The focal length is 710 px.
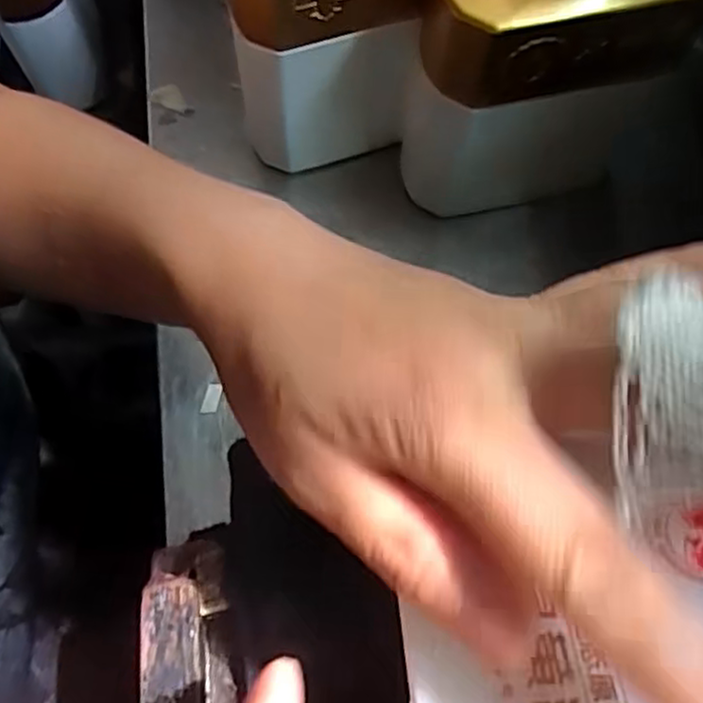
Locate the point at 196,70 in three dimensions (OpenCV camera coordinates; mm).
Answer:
(-90, -165, 398)

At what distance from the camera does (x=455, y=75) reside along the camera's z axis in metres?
0.263

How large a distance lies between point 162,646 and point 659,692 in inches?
5.67

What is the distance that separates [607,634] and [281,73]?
0.844 ft

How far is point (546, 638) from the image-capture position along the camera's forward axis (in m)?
0.146

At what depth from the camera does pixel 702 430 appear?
11.6 cm

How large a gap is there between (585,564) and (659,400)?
30mm

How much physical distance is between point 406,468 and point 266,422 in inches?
1.50

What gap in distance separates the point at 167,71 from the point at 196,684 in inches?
12.81

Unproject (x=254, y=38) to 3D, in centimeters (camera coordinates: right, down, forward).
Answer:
(-4.0, -13.1, 28.2)

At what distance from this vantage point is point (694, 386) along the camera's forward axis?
116mm

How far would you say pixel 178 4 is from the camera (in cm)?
41.7

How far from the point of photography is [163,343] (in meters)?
0.330

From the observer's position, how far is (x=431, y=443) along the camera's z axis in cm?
13.7

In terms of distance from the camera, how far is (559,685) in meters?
0.143

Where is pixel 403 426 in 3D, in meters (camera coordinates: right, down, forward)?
(0.011, 0.014, 0.141)

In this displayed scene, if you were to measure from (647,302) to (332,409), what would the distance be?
0.065 m

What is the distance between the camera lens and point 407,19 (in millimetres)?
286
